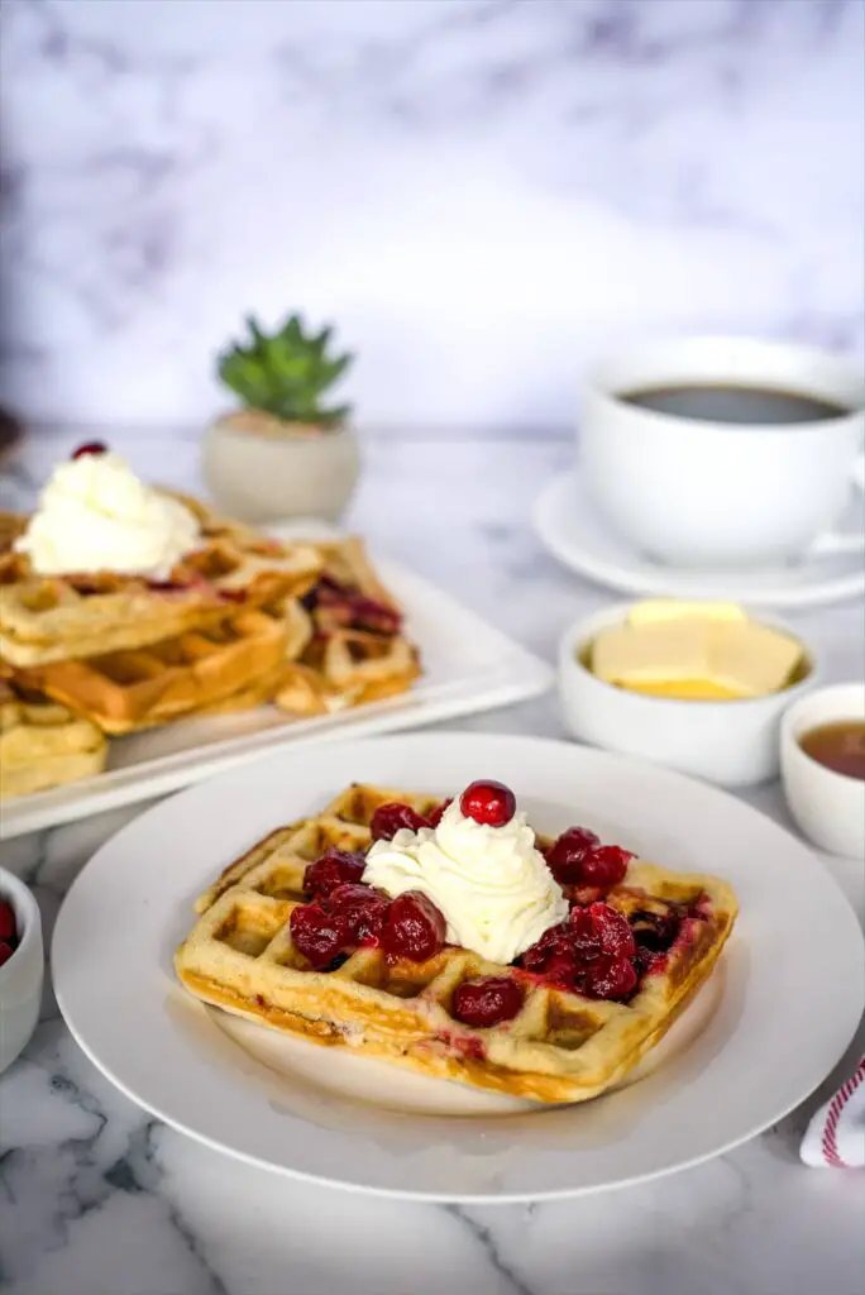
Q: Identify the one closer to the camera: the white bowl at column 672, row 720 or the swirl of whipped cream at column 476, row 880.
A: The closer one is the swirl of whipped cream.
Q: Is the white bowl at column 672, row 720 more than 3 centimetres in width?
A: yes
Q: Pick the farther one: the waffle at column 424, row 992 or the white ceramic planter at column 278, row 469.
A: I think the white ceramic planter.
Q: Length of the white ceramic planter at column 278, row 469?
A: That's around 6.1 centimetres.
